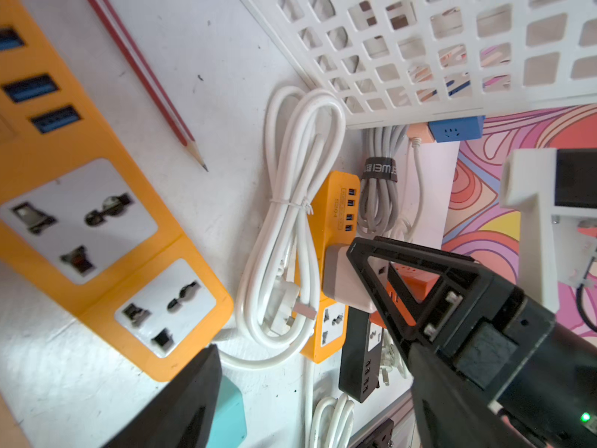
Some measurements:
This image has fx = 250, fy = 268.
The range from the camera to the spot at pixel [227, 183] is 7 in.
The camera sees the spot at pixel [437, 232] at a depth of 22 in.
The range from the camera to the spot at pixel [134, 407] is 6 in.
The spot at pixel [278, 45] sits 7 in from the camera.
In terms of distance to the camera, between the spot at pixel [30, 151] and the spot at pixel [366, 19] the larger belongs to the spot at pixel [366, 19].
The spot at pixel [106, 291] appears at a camera distance of 4 in.
